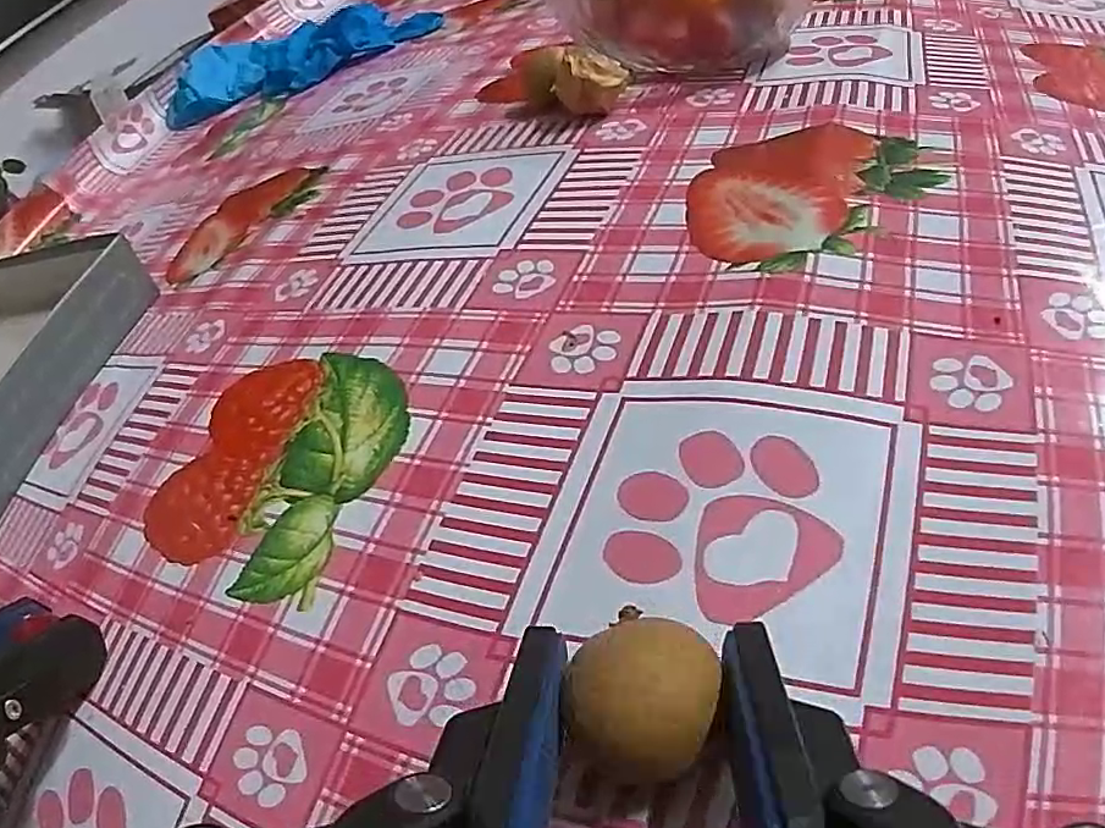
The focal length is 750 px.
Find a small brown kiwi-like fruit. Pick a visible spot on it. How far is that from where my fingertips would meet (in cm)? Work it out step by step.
Where the fingertips would meet: at (644, 669), depth ≈ 12.9 cm
Small brown kiwi-like fruit: at (641, 699), depth ≈ 10.7 cm
Ahead = object depth - fingertip depth = 10.7 - 12.9 = -2.2 cm
Right of the fingertips ≈ -0.1 cm
Down from the fingertips ≈ -0.2 cm
Total distance = √(ahead² + right² + down²) = √((-2.2)² + (-0.1)² + (-0.2)²) = 2.2 cm
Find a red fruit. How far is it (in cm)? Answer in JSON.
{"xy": [193, 517], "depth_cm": 18.7}
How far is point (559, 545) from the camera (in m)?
0.157
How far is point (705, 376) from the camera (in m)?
0.178
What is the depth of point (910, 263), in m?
0.191
